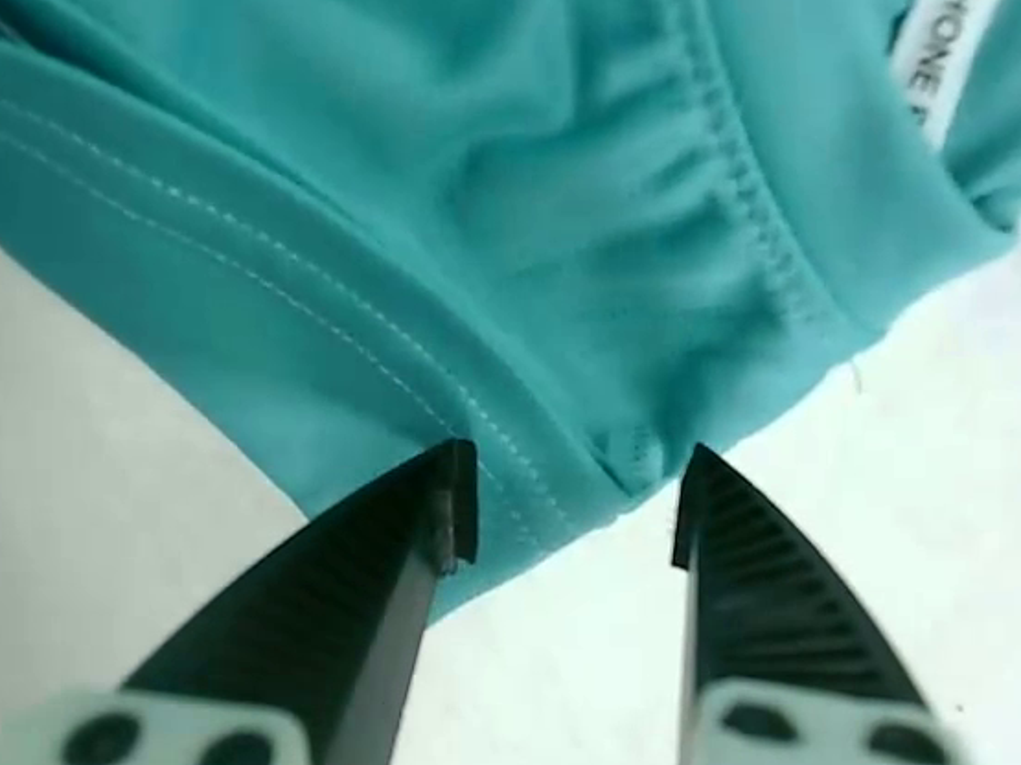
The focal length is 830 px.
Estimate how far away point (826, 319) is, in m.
0.12
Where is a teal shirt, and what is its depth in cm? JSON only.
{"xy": [374, 131], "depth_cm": 11.7}
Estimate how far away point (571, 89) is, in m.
0.11
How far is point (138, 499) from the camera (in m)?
0.14
